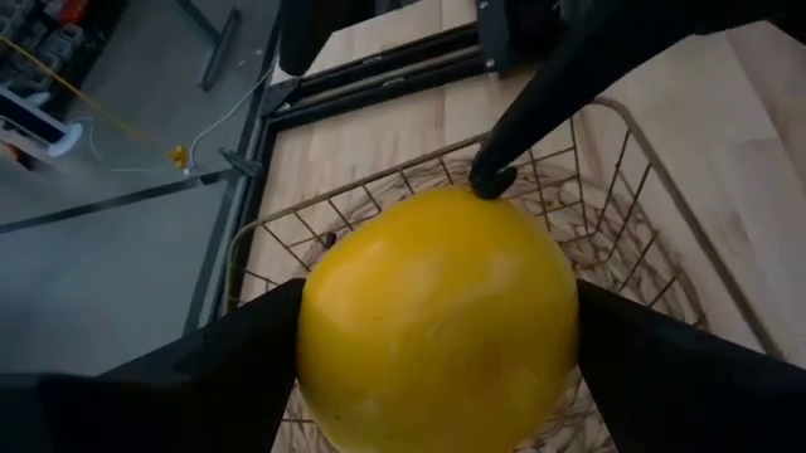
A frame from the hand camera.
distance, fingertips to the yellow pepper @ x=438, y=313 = 1.1 inches
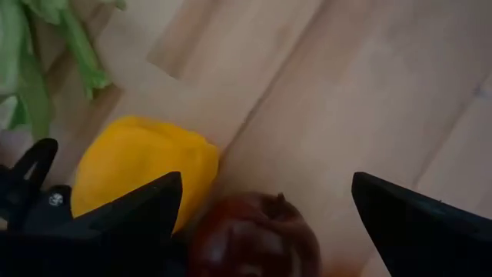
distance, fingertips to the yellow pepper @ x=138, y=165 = 2.6 inches
